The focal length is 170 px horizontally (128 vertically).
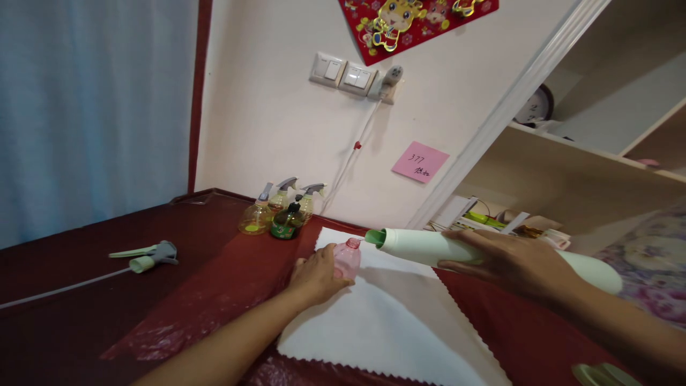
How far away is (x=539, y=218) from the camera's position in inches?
37.95

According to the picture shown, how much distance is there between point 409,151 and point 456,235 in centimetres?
41.3

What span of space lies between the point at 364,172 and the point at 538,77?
55.3 cm

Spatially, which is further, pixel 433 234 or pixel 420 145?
pixel 420 145

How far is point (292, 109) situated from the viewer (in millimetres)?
515

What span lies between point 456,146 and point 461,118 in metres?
0.103

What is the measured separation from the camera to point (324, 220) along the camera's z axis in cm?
61.8

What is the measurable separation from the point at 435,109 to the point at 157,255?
816 millimetres

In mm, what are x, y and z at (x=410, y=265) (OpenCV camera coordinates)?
(219, 289, 507)

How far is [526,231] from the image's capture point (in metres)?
0.962

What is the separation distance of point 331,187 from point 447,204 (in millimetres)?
480

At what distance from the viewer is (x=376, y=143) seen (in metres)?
0.540

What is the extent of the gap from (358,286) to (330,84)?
27.08 inches

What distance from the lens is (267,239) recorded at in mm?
463

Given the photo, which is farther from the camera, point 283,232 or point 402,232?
point 283,232

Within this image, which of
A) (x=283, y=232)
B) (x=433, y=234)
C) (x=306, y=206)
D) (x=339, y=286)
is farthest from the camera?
(x=306, y=206)

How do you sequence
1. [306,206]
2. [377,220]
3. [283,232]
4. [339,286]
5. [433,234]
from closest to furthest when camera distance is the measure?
[433,234]
[339,286]
[283,232]
[306,206]
[377,220]

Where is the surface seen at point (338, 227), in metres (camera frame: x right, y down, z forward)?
(0.005, 0.165, 0.612)

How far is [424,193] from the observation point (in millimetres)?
602

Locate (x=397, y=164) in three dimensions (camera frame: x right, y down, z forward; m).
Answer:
(0.203, -0.123, 0.565)

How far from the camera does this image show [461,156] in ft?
1.808

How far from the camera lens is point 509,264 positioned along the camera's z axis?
188 mm

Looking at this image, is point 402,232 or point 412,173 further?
point 412,173
